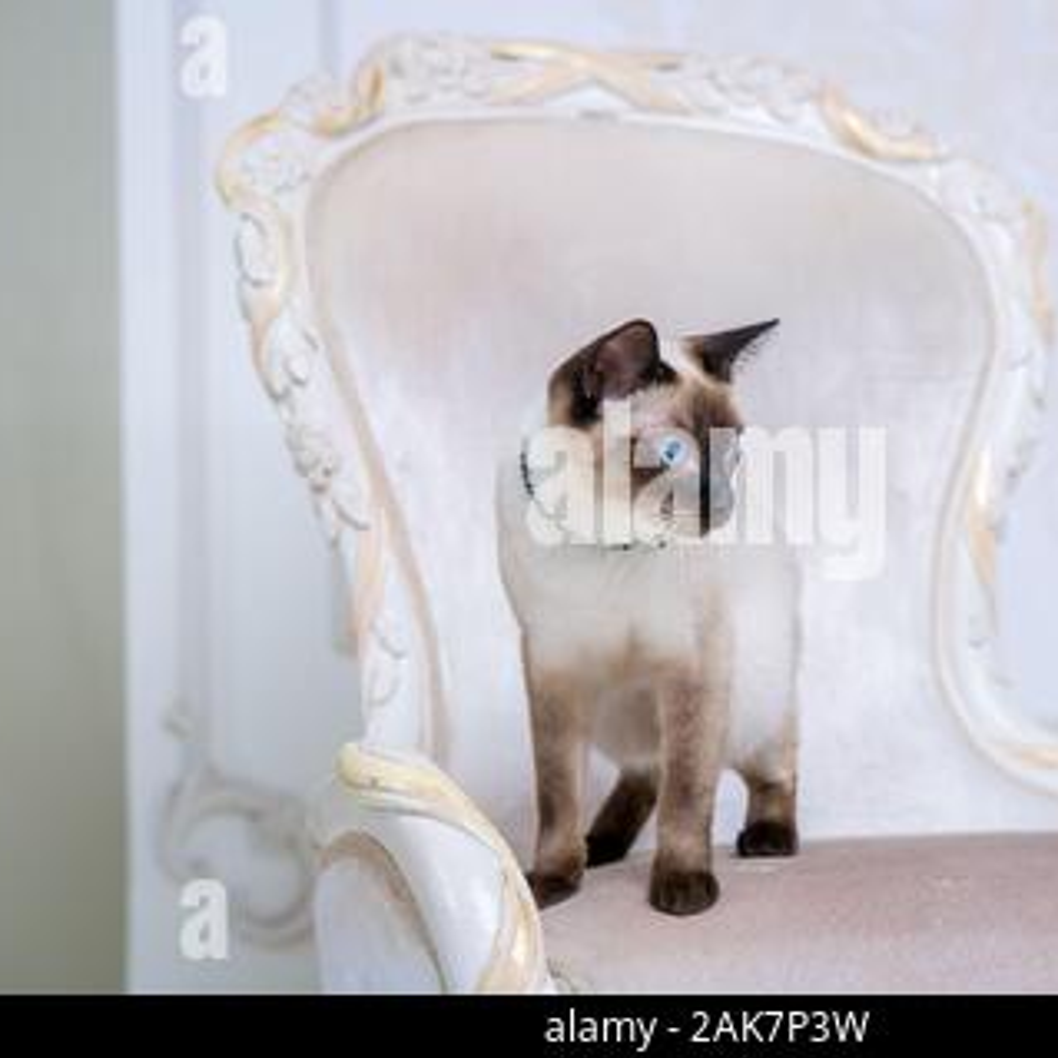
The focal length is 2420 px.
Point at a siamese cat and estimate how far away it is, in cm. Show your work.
Location: (651, 615)
Opposite edges: (631, 323), (671, 913)
Size in the image = √((671 - 631)² + (913 - 323)²) = 591 px
Physical size ≈ 34.0 cm
Depth = focal length · physical size / size in the image = 2420 · 34.0 / 591 = 139.2 cm
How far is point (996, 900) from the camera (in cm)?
128.9
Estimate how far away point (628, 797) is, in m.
1.422
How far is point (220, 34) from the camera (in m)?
2.032
